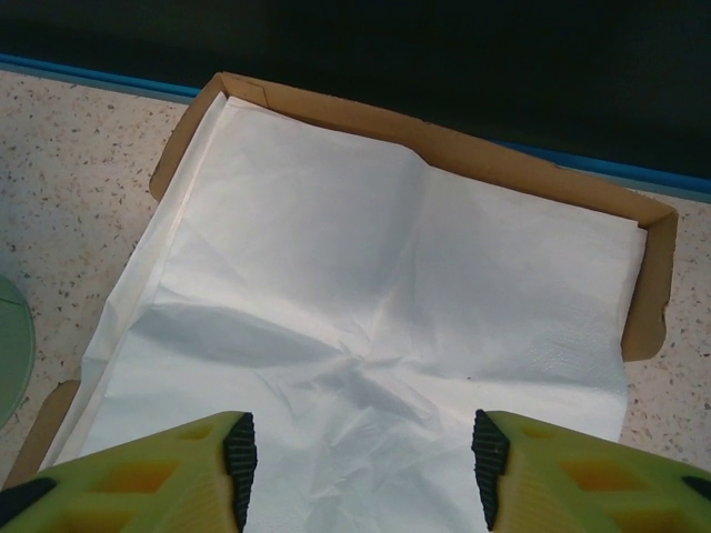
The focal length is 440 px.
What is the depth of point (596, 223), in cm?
18.9
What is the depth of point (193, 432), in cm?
8.0
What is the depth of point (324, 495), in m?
0.160
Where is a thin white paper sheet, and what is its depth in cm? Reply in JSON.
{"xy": [329, 285], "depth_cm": 17.9}
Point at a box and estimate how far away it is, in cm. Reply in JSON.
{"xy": [468, 156], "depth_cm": 19.4}
